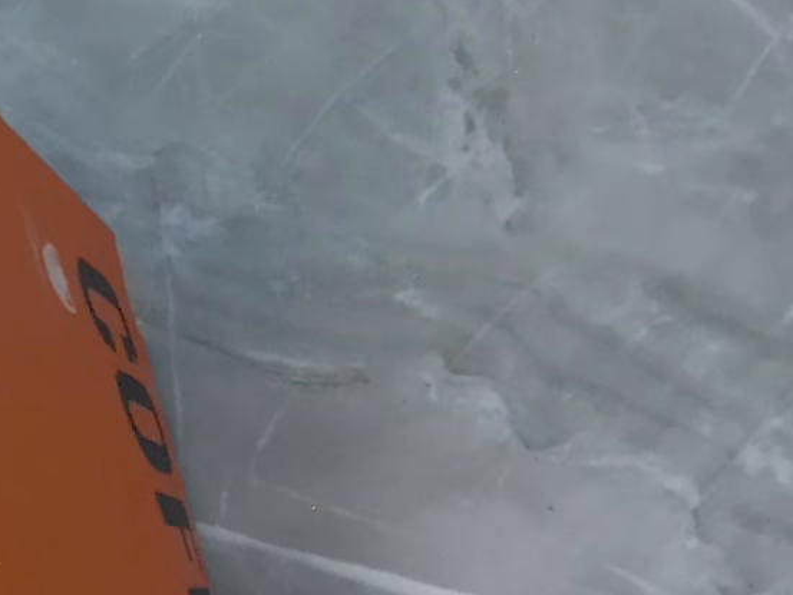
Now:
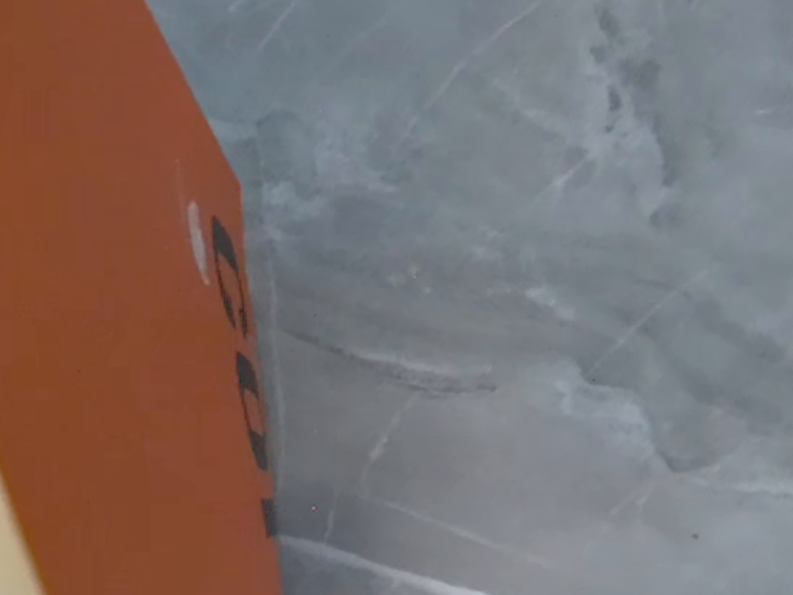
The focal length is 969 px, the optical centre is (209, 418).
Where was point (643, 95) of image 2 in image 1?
[494, 118]
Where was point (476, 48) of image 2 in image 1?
[348, 82]
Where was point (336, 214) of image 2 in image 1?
[225, 231]
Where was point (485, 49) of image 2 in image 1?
[355, 83]
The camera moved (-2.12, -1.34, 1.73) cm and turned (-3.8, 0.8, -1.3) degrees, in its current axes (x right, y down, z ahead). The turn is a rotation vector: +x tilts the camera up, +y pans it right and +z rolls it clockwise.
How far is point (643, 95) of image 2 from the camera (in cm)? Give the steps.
In image 1: (494, 118)
Lens distortion: small, but non-square pixels can throw off triangulation
Depth ≈ 17.0 cm
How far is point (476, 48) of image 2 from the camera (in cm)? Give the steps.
In image 1: (348, 82)
Lens distortion: small, but non-square pixels can throw off triangulation
Depth ≈ 17.5 cm
